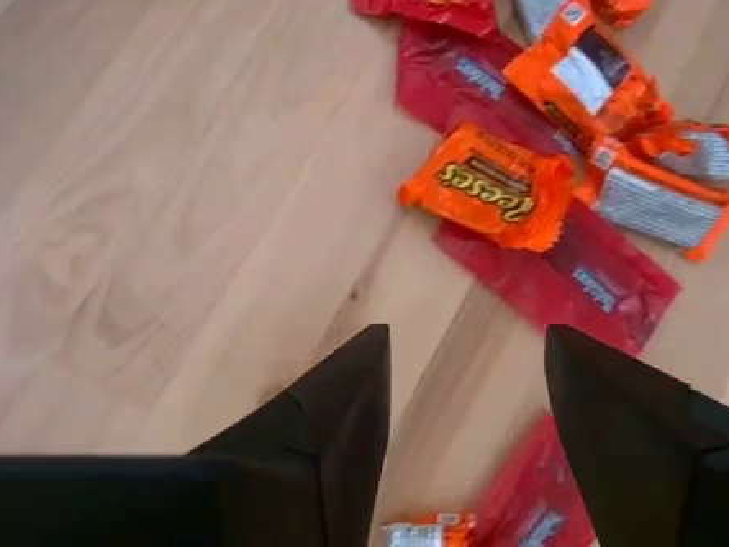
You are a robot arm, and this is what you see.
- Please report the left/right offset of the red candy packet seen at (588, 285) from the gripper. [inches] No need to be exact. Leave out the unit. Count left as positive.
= -3
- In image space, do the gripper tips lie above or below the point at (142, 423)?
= above
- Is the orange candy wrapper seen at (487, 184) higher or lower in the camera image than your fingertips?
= higher
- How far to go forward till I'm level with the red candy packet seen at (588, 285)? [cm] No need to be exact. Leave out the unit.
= 13
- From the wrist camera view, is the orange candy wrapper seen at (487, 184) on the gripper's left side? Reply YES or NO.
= NO
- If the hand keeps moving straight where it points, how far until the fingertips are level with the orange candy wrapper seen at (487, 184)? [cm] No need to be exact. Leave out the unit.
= 14
